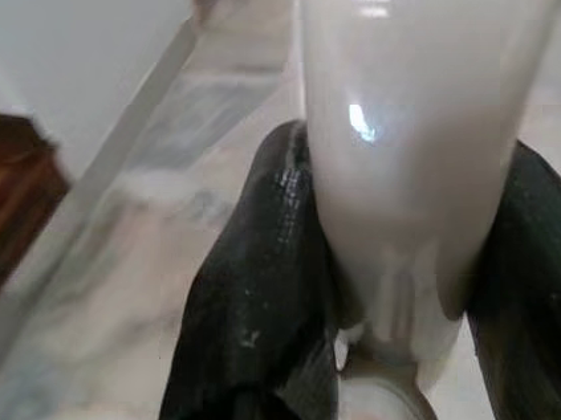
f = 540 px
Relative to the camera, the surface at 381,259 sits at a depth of 0.062 meters.
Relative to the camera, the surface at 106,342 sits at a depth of 0.891 meters.
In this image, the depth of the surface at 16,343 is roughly 0.910 meters.
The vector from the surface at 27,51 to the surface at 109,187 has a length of 0.325 meters.
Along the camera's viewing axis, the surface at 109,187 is 1.086 meters out.
